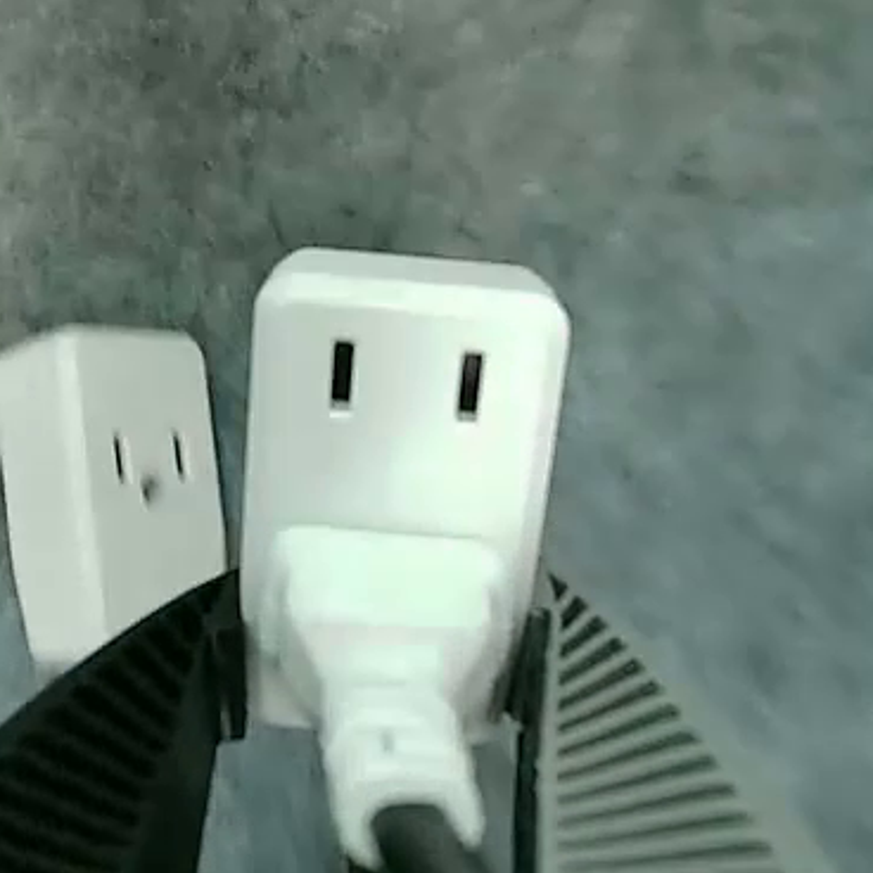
Q: Let's figure out how wide the white two-prong plug seen at (406, 376) is. Answer in cm.
A: 3.0 cm.
Q: Roughly how far is the white two-prong plug seen at (406, 376) from the white rectangular plastic block seen at (105, 423) in the actual scene (cm)?
A: 6.2 cm.
Q: The white two-prong plug seen at (406, 376) — how long is it (cm)?
A: 5.4 cm.
